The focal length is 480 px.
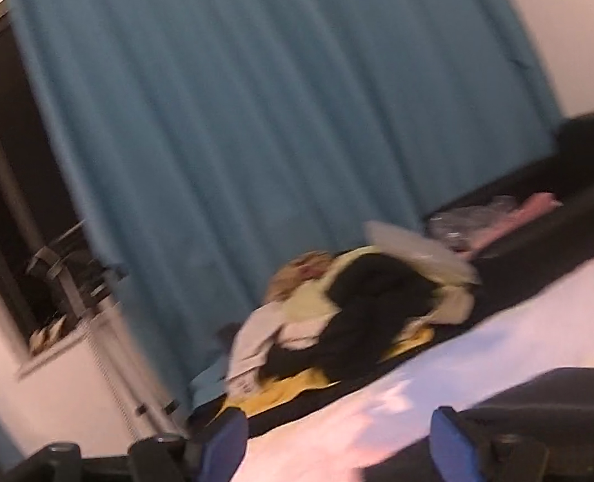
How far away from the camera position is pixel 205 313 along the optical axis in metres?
1.66

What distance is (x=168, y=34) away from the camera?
5.008 ft

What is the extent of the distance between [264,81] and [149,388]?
3.449ft

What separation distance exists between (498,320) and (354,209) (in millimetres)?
1005

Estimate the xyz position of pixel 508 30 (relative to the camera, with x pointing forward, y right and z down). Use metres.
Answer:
(1.484, 0.726, -0.778)

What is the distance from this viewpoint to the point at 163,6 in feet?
4.95

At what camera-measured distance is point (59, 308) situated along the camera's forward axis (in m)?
1.85

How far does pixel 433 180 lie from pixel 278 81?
2.034 feet

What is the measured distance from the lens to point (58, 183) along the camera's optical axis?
1761 mm

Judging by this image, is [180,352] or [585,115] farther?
[180,352]

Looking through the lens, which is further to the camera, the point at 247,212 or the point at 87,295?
the point at 247,212

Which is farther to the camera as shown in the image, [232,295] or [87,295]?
[232,295]

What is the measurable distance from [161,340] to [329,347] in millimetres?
711

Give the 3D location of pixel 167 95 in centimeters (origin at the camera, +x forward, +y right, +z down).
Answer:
(156.1, -44.7, -50.7)

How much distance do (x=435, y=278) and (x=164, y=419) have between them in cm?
100.2

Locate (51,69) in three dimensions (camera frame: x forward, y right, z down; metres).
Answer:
(1.527, -0.903, -0.650)

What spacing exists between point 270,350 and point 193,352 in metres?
0.49

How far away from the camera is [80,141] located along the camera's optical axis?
155.4 cm

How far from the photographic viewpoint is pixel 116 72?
154.2 cm

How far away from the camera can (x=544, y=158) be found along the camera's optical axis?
1.54 metres

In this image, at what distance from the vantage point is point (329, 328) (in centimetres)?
113.1
